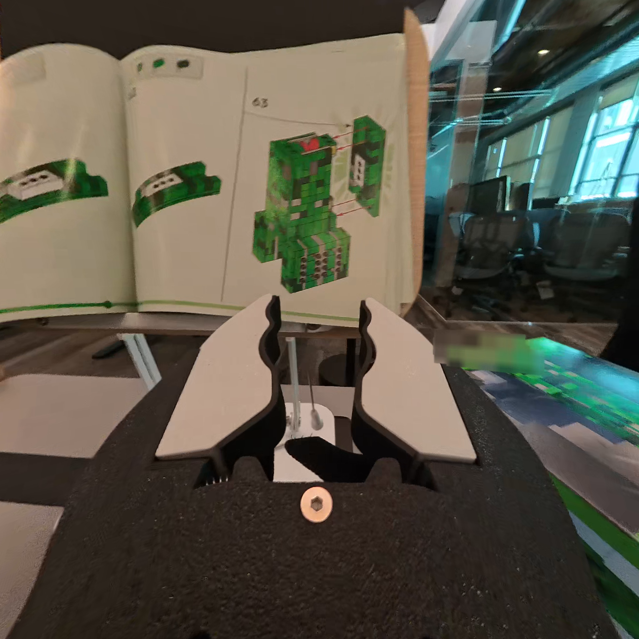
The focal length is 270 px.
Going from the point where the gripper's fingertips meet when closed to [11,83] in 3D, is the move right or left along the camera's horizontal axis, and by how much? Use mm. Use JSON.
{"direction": "left", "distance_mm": 192}

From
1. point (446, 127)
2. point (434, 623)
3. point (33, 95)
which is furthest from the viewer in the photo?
point (446, 127)

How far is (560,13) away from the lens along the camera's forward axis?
2979 millimetres

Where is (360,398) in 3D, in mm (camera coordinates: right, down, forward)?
(12, 22, 75)

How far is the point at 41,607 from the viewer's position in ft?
0.13

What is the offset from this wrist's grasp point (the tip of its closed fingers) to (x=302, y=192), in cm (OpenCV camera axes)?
(-1.1, -7.4, 3.2)

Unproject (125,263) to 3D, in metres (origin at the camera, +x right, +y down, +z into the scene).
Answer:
(-0.131, -0.038, 0.181)

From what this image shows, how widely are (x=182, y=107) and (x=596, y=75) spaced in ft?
19.50

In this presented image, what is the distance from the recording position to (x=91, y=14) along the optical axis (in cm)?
18.4

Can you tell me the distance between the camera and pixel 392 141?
7.11 inches

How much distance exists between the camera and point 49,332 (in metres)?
2.28

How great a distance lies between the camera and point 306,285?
17.0 centimetres

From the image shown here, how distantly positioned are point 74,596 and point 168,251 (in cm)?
15.7

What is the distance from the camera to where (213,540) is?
0.04 meters

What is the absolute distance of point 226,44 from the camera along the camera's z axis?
0.18m

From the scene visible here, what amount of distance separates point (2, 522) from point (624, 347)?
117.5 centimetres

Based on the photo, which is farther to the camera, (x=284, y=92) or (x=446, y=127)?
(x=446, y=127)

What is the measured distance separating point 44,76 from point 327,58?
0.18m

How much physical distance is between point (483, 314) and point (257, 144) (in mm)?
2901

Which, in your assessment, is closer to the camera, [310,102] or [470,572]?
[470,572]

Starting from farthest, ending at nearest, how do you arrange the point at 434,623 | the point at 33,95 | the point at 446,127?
the point at 446,127 → the point at 33,95 → the point at 434,623

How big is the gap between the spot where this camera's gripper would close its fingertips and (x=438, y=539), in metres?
0.11

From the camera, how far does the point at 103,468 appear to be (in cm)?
5.8

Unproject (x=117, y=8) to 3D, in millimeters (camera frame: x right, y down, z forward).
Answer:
(-138, -212, 183)

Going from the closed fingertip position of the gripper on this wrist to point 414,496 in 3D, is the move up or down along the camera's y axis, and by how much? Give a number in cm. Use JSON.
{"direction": "down", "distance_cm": 4.3}

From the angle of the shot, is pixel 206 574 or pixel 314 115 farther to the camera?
pixel 314 115

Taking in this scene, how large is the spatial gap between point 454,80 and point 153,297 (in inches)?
157.70
